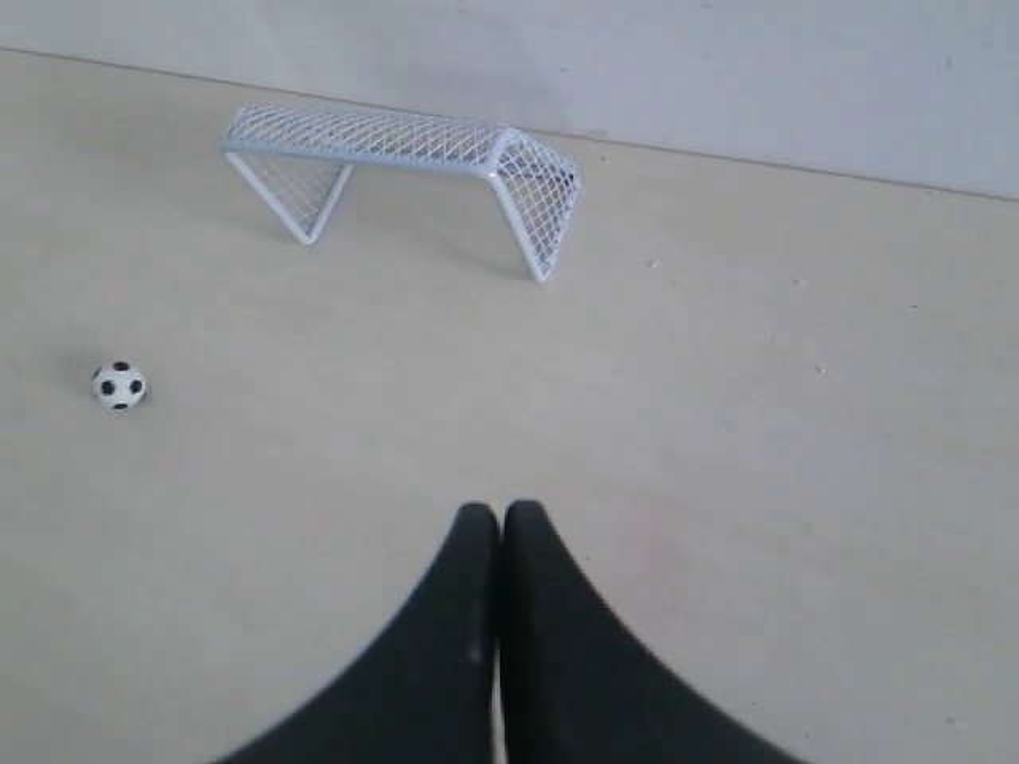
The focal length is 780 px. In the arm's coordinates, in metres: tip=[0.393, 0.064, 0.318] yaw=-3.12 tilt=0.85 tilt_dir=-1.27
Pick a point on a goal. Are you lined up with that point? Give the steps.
Goal: pixel (298, 155)
Where the gripper would land if it went straight down: (688, 683)
Gap right in the picture: about -0.194 m
Gap up in the picture: about 0.290 m
Picture right, in the arm's axes = (cos(yaw), sin(yaw)) = (cos(-3.12), sin(-3.12)) = (-1.000, -0.022)
Picture up, in the arm's axes = (-sin(yaw), cos(yaw)) = (0.022, -1.000)
Move = gap right * picture right + gap up * picture up = -0.194 * (-1.000, -0.022) + 0.290 * (0.022, -1.000) = (0.200, -0.286) m
New position = tip + move = (0.393, 0.064) + (0.200, -0.286) = (0.593, -0.222) m
Distance to move = sqrt(0.200^2 + (-0.286)^2) = 0.349 m
Lined up (within 0.02 m)? 0.349 >= 0.02, so no
